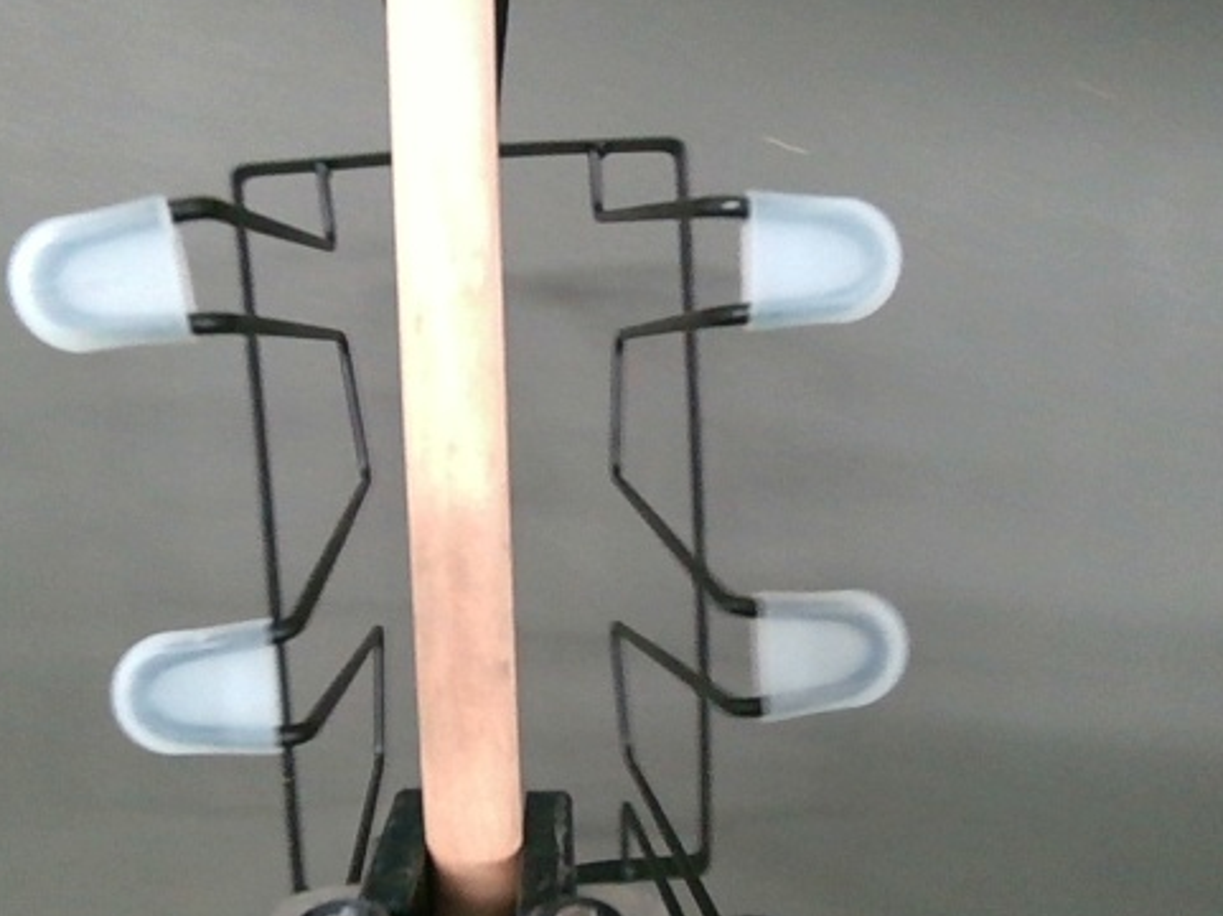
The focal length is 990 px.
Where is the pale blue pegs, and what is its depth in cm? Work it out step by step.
Position in the image: (100, 278)
Endpoints: (12, 302), (186, 265)
Size in the image = √((186 − 12)² + (302 − 265)²) = 178 px
Actual size ≈ 2.6 cm
Distance from the camera = focal length × actual size / size in the image = 990 × 2.6 / 178 = 14.5 cm
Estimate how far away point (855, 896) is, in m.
0.468
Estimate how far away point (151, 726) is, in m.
0.155
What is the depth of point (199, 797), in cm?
44.4
